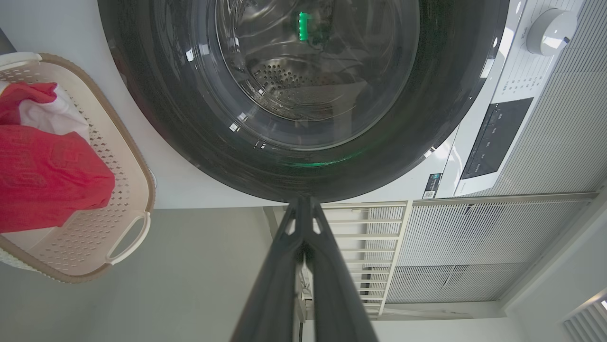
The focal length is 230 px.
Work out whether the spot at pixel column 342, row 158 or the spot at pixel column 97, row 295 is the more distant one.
The spot at pixel column 97, row 295 lies farther out.

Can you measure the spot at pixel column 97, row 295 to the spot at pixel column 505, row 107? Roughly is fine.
Estimated: 856 mm.

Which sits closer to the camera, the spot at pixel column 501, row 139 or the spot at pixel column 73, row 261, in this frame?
That would be the spot at pixel column 73, row 261.

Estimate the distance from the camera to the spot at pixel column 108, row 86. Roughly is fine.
Depth: 342 mm.

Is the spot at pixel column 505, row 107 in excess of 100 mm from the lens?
yes

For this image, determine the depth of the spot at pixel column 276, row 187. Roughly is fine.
Somewhere near 397 mm.

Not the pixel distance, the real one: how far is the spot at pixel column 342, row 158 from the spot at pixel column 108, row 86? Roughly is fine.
Somewhere around 381 mm.

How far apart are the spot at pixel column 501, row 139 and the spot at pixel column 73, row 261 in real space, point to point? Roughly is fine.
They're about 702 mm apart.

